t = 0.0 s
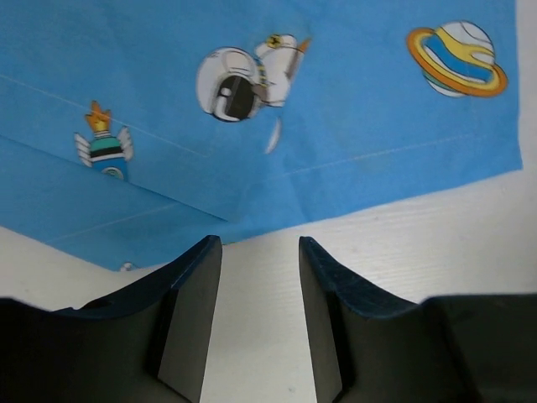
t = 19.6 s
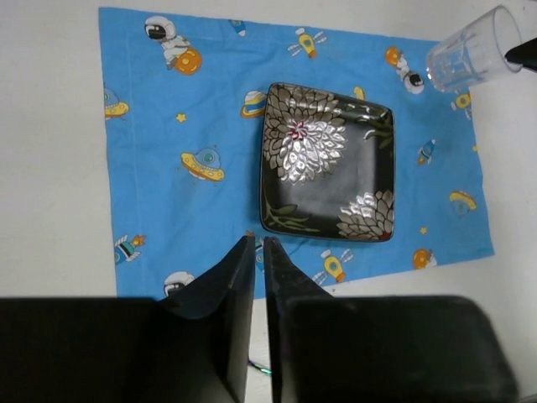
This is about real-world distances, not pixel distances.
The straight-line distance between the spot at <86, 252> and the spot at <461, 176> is 54 cm.
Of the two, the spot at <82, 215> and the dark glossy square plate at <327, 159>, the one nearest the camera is the spot at <82, 215>.
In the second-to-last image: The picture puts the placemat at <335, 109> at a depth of 17 cm.
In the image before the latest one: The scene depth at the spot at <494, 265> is 20 cm.
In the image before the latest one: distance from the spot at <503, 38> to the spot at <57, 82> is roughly 23 cm
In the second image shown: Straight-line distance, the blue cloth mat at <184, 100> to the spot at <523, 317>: 62 cm.
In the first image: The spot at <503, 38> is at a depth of 17 cm.
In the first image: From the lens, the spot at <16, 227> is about 18 cm away.
